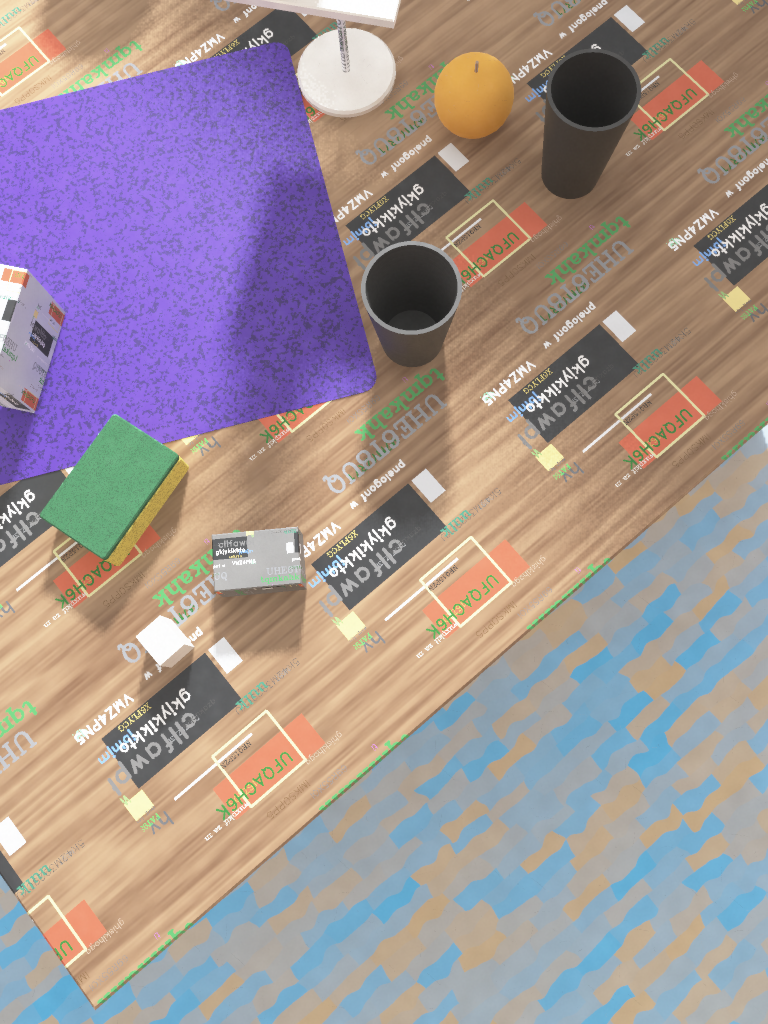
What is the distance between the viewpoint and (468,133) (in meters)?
0.72

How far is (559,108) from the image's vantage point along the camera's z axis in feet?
2.26

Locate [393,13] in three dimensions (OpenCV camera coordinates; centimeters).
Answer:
(0.6, -32.5, 59.9)

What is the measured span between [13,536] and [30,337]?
0.15 m

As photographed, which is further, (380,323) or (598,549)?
(598,549)

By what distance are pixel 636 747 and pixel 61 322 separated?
3.041 ft

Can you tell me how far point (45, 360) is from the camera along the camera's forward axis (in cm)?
71.0

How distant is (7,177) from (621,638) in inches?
37.26

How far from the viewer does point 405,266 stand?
65.9cm

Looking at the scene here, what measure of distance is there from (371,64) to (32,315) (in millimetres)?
345

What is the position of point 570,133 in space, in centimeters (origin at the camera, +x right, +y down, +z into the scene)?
(13.1, -26.5, 64.3)

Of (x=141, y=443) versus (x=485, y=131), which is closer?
(x=141, y=443)

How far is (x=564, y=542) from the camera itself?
0.68m

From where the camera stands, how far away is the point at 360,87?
0.75 m

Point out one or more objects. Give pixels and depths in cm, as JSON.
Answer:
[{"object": "block", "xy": [165, 642], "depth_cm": 64.0}, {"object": "cup", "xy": [411, 300], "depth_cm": 70.2}]

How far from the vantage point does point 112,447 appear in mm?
666

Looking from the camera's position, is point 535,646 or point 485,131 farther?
point 535,646

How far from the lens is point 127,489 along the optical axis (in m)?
0.66
